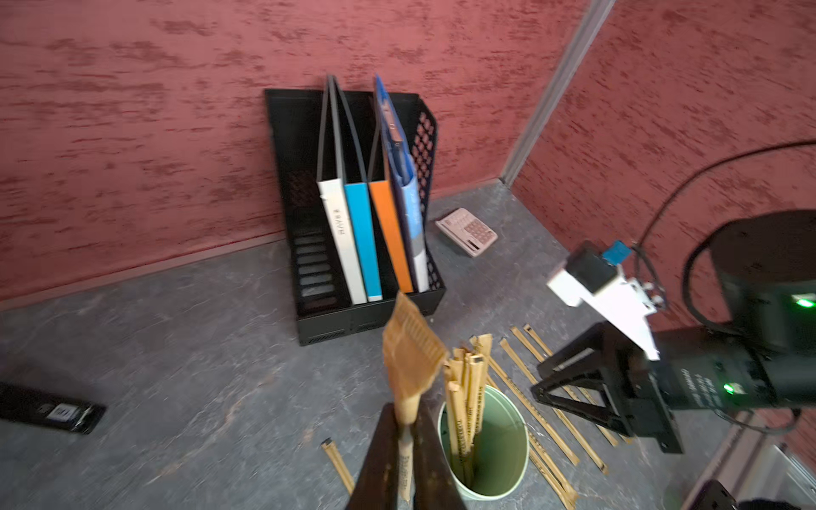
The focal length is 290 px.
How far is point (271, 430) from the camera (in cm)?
40.5
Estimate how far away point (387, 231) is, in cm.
36.8
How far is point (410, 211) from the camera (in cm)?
32.9
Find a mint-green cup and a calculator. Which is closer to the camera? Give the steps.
Mint-green cup: pixel (502, 447), depth ≈ 35.6 cm
Calculator: pixel (463, 227), depth ≈ 70.3 cm
Comparison: 35.6 < 70.3
Closer to the camera: mint-green cup
